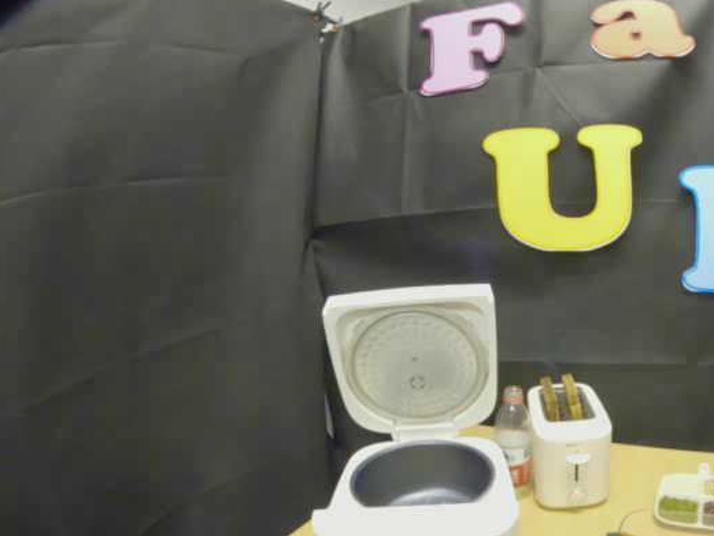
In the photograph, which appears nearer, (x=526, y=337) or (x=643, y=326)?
(x=643, y=326)

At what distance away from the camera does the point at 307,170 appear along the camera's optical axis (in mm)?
1290

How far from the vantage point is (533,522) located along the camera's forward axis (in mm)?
566

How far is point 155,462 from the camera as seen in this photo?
33.00 inches

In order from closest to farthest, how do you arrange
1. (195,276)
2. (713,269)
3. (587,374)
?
1. (713,269)
2. (587,374)
3. (195,276)

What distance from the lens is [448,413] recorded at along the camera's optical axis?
650 millimetres

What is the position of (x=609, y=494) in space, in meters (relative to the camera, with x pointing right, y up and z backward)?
(0.429, -0.452, -0.577)

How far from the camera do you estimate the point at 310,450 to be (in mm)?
1154

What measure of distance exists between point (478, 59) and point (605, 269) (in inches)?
27.61

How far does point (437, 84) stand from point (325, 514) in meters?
1.116

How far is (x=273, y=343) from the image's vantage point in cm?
114.1

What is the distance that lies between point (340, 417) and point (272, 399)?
254 mm

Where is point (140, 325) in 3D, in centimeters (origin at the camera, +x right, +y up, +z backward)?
(-49.6, -10.9, -89.3)

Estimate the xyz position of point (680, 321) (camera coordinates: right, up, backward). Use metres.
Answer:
(0.680, -0.104, -0.738)

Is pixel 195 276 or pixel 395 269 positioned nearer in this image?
pixel 195 276

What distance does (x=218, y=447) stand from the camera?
3.164 ft

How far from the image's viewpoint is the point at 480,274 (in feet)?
3.313

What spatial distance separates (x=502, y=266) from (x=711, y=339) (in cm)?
52.3

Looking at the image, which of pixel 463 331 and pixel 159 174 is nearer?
pixel 463 331

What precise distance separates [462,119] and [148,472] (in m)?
1.184

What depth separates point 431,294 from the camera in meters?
0.614

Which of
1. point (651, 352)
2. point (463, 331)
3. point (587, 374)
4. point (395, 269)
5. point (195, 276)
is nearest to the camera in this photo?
point (463, 331)

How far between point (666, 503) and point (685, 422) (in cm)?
31.7
